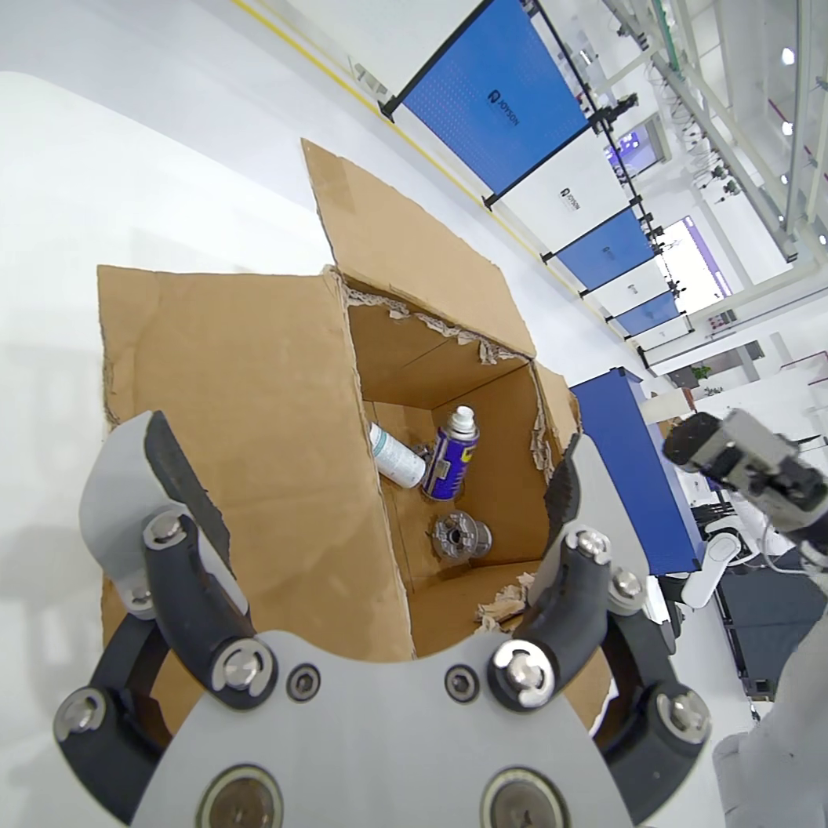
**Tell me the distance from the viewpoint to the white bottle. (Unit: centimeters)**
39.2 centimeters.

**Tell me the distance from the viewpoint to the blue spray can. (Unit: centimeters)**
41.5 centimeters.

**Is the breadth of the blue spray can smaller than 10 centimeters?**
yes

